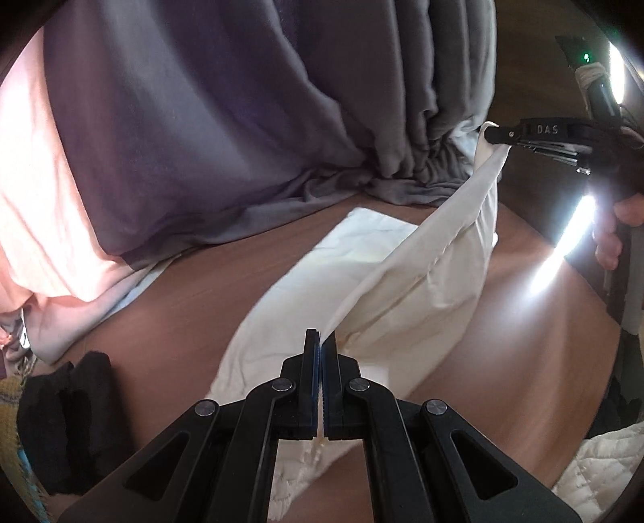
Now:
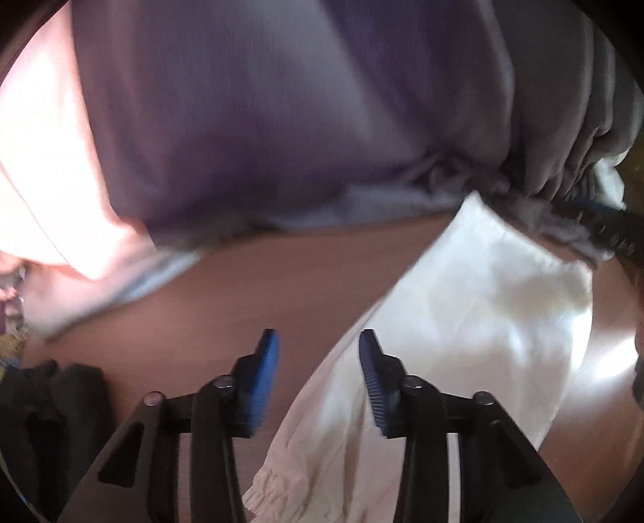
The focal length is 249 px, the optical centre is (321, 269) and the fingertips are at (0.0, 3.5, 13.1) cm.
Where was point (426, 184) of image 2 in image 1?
[301, 194]
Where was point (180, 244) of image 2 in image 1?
[149, 264]
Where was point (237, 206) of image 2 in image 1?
[181, 233]
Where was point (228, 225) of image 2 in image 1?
[177, 247]
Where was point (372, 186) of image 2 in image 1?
[263, 205]
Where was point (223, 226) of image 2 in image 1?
[175, 248]
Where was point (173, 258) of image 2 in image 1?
[145, 274]
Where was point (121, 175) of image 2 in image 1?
[106, 223]
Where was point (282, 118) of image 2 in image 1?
[195, 179]
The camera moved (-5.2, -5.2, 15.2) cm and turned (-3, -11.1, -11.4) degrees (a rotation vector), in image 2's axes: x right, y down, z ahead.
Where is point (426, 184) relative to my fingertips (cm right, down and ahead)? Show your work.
Same point in image 1: (301, 194)
Lens distortion: too large to triangulate
Estimated depth ~ 29.0 cm
Right of the camera ~ 13.6 cm
Down from the camera ~ -11.0 cm
Offset = (right, down, depth) - fingertips = (13.6, -11.0, 29.0) - (0.0, 3.5, 13.1) = (13.6, -14.5, 15.9) cm
Would the fingertips close on that exact spot? no
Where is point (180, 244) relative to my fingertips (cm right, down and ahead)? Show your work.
Same point in image 1: (149, 264)
Lens distortion: too large to triangulate
Estimated depth ~ 26.8 cm
Right of the camera ~ -17.2 cm
Down from the camera ~ -3.0 cm
Offset = (right, down, depth) - fingertips = (-17.2, -3.0, 26.8) - (0.0, 3.5, 13.1) = (-17.2, -6.5, 13.7) cm
Would the fingertips close on that exact spot? no
